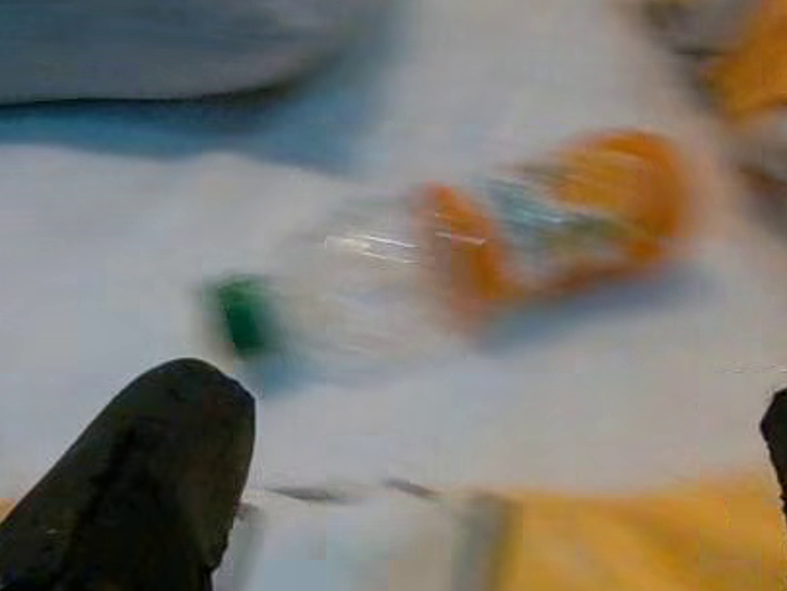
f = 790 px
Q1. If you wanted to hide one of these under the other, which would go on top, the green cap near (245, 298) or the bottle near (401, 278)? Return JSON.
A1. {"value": "the bottle"}

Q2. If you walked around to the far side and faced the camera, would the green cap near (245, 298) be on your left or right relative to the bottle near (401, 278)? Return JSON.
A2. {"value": "right"}

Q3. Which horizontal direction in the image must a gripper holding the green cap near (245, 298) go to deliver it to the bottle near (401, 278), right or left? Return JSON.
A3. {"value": "right"}

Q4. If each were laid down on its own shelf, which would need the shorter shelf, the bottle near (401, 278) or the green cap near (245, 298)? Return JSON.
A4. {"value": "the green cap"}

